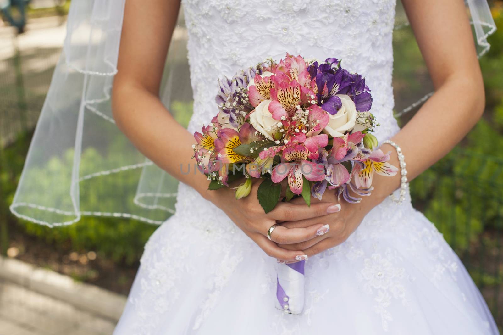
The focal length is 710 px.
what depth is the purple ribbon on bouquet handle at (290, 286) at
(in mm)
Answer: 733
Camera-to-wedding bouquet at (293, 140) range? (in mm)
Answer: 638
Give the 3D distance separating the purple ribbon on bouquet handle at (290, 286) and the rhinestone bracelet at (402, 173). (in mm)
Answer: 174
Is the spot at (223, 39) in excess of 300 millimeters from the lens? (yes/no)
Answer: Yes
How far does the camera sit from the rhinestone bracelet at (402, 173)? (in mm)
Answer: 772
